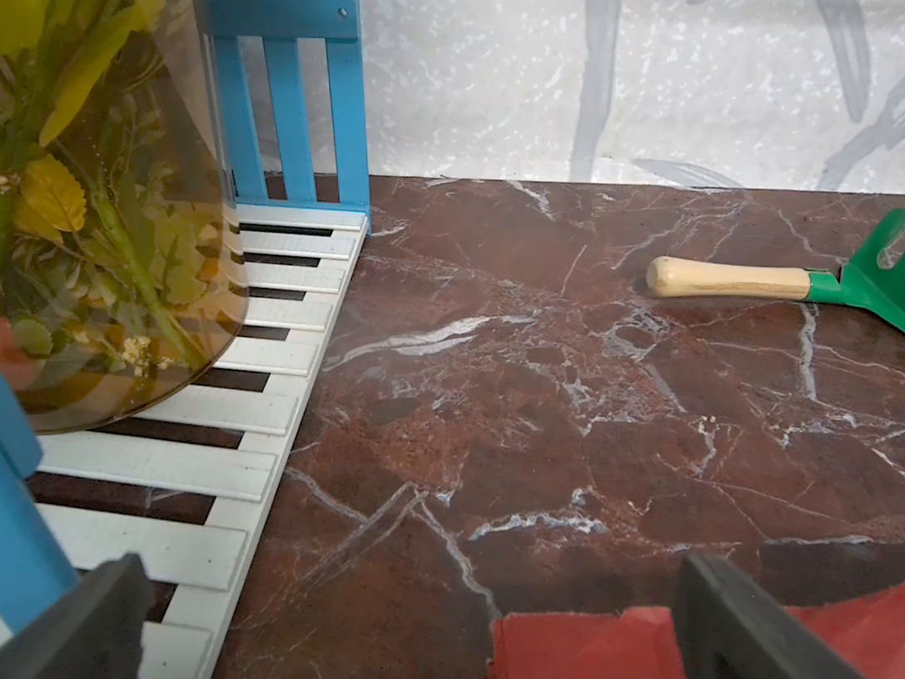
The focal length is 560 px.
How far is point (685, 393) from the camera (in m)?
0.278
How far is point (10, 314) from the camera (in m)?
0.225
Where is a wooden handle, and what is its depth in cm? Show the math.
Position in the image: (678, 276)
Opposite edges: (646, 276), (809, 280)
Apparent span = √((809 - 646)² + (280 - 276)²) = 163 px
Physical span ≈ 9.4 cm
Distance = focal length × physical span / apparent span = 560 × 9.4 / 163 = 32.3 cm
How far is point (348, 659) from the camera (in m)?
0.189
